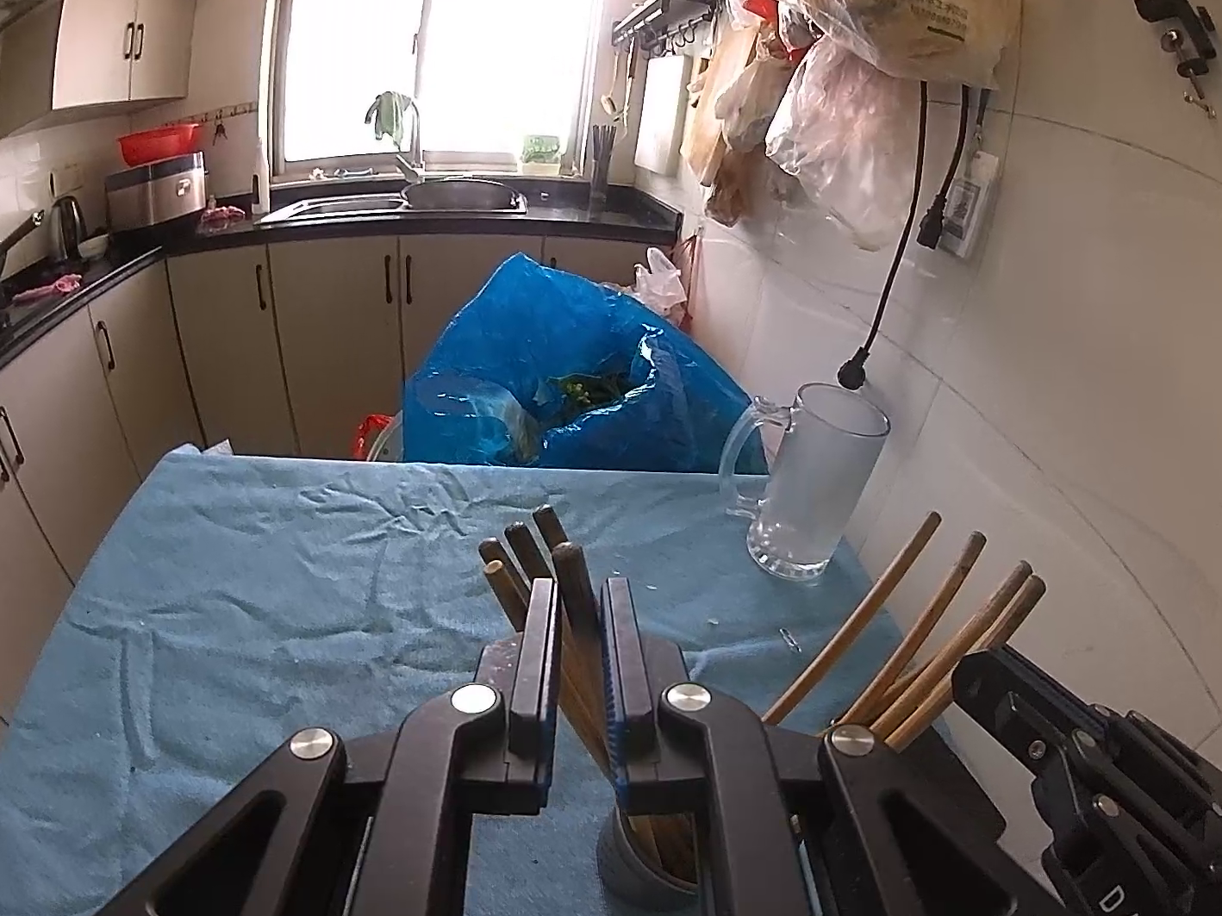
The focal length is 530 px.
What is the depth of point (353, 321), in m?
1.304
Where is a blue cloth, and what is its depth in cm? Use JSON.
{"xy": [242, 614], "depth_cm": 32.2}
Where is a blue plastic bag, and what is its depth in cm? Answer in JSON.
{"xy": [552, 373], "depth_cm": 76.5}
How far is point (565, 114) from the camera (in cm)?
159.5
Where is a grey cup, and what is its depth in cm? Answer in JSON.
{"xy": [642, 873], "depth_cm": 16.7}
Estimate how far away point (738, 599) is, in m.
0.402
